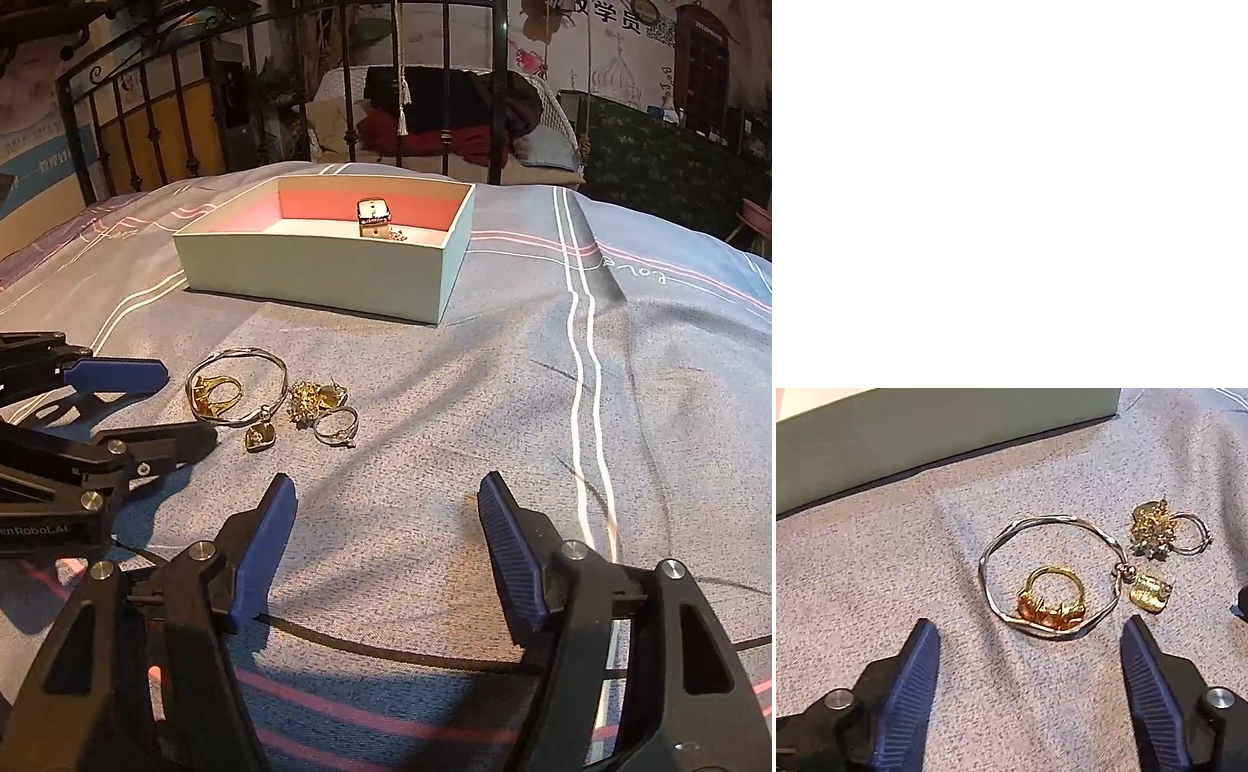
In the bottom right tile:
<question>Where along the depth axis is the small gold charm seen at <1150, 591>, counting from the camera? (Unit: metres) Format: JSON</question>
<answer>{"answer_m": 0.135}</answer>
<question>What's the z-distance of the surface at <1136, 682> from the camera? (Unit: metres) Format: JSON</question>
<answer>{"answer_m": 0.097}</answer>
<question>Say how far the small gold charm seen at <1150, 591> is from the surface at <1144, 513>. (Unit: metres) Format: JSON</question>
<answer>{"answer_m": 0.037}</answer>
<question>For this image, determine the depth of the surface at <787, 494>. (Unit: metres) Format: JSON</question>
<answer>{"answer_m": 0.158}</answer>
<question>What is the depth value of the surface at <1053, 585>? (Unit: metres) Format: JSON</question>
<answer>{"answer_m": 0.139}</answer>
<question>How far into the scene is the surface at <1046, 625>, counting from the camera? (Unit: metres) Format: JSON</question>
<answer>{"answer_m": 0.130}</answer>
